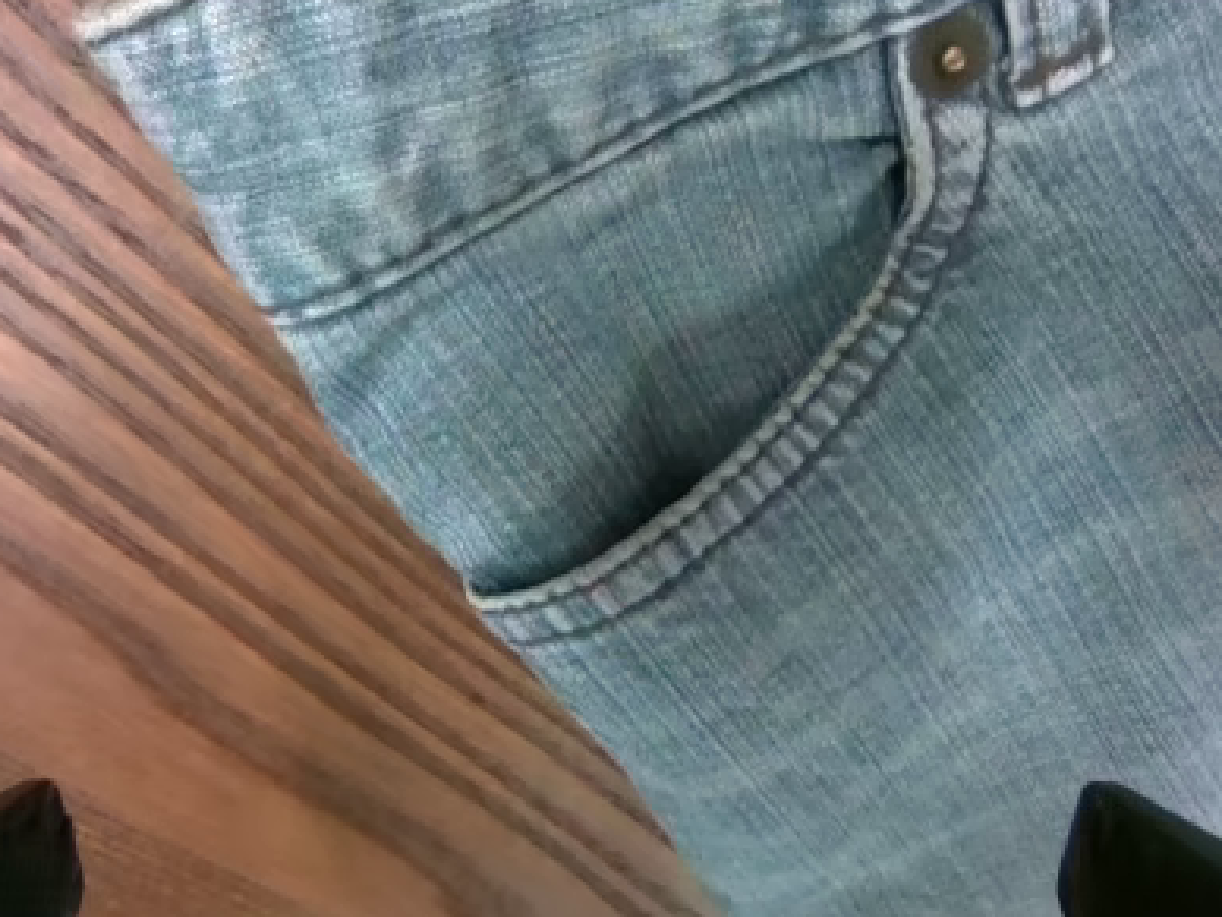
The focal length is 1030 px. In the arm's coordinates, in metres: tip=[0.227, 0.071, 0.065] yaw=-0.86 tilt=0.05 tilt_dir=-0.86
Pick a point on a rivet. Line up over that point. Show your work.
Rivet: pixel (952, 55)
Spot straight below the gripper: (547, 468)
Error right in the image ≈ 0.054 m
Error up in the image ≈ 0.063 m
Image right, in the arm's axes = (cos(yaw), sin(yaw)) = (cos(-0.86), sin(-0.86)) = (0.652, -0.758)
Image up, in the arm's axes = (-sin(yaw), cos(yaw)) = (0.758, 0.652)
Move = error right × image right + error up × image up = 0.054 × (0.652, -0.758) + 0.063 × (0.758, 0.652) = (0.083, 0.000) m
Goal = tip + move = (0.227, 0.071) + (0.083, 0.000) = (0.310, 0.071) m
Distance to move = √(0.083² + 0.000²) = 0.083 m
Already lined up (within 0.02 m)? 0.083 ≥ 0.02, so no
